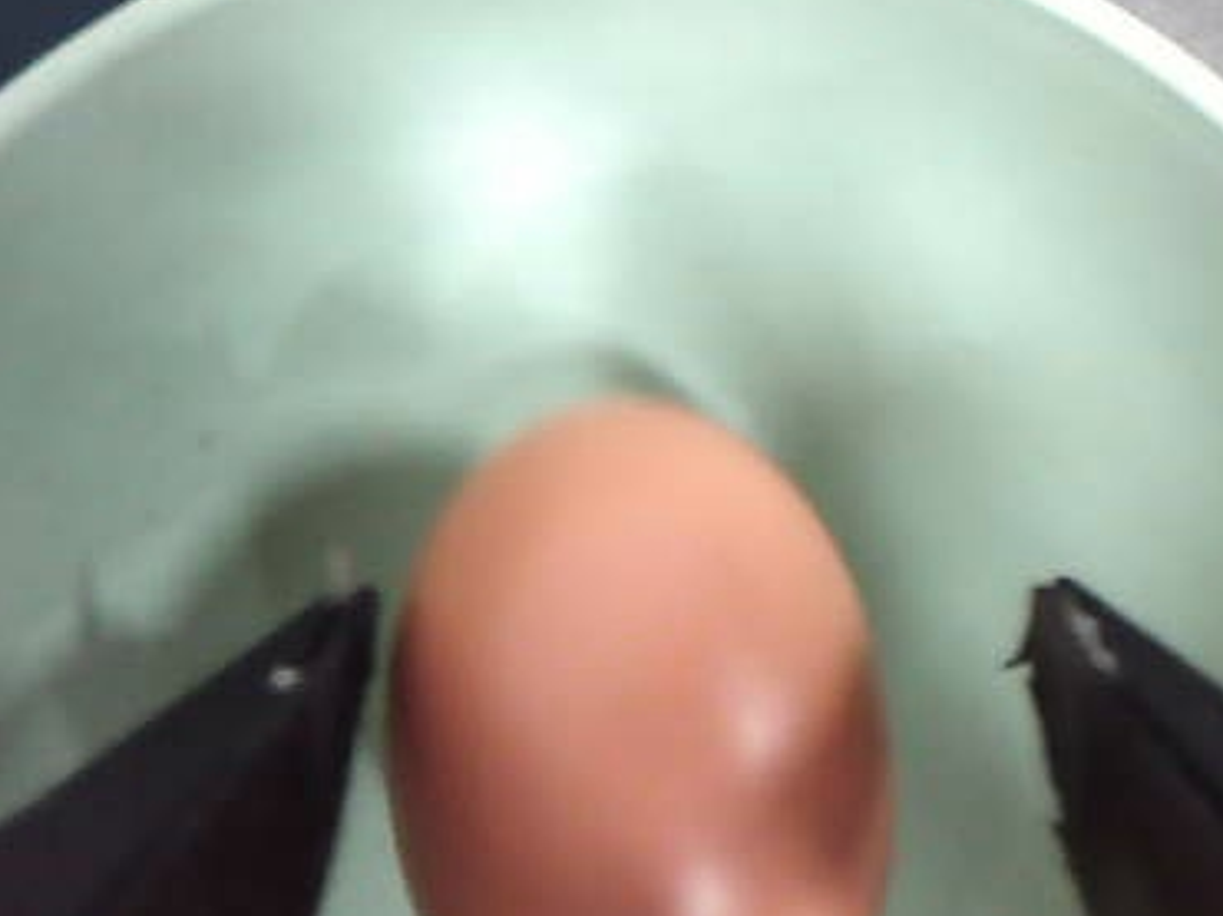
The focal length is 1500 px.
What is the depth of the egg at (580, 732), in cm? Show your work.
Real size ~ 4.1 cm
Opposite edges: (388, 732), (884, 732)
Size in the image = 884 - 388 = 496 px
Distance from the camera = focal length * real size / size in the image = 1500 * 4.1 / 496 = 12.4 cm
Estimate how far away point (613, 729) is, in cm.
11.5
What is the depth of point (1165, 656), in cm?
11.2
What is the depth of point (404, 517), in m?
0.156
